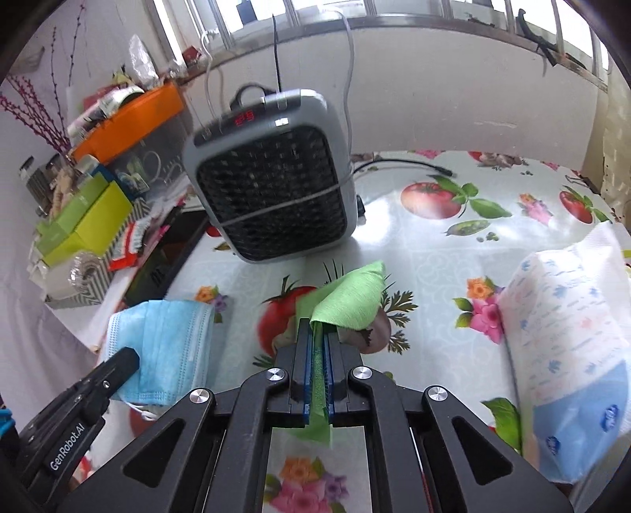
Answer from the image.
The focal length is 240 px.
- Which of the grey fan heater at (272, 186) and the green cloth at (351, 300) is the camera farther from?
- The grey fan heater.
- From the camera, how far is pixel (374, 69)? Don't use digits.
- Twelve inches.
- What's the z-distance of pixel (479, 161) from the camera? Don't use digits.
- Ten inches.
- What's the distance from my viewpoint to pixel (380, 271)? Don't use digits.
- Five inches.
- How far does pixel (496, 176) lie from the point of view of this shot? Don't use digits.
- Nine inches.
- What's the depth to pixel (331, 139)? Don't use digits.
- Six inches.
